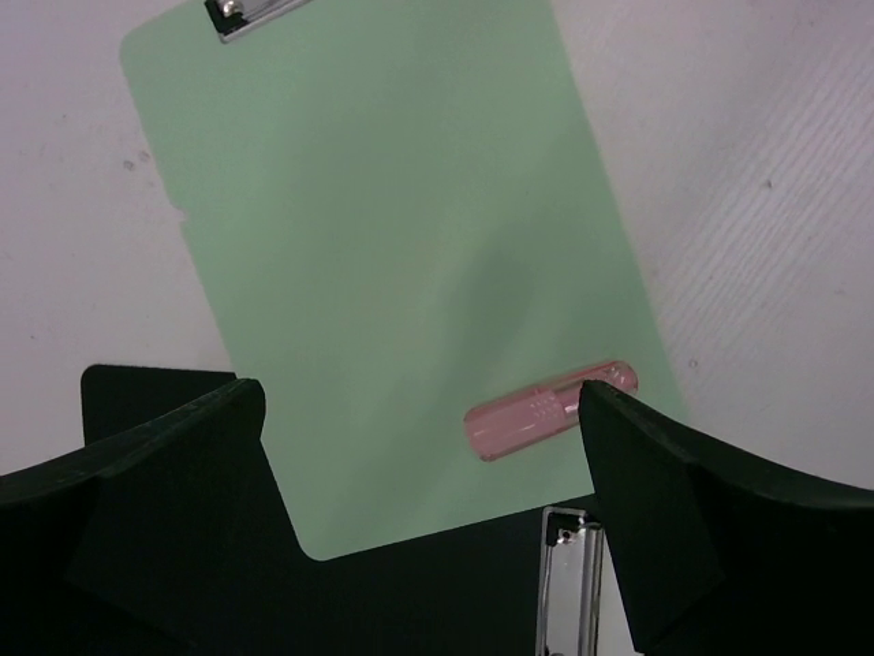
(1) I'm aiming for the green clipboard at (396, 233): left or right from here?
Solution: left
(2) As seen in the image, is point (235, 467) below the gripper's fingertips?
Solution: yes
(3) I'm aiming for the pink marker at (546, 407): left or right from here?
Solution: right
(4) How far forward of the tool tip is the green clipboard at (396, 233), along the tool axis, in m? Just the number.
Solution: 0.132
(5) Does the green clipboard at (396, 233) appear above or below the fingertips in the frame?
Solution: above
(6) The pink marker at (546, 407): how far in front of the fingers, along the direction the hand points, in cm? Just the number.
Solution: 5.2
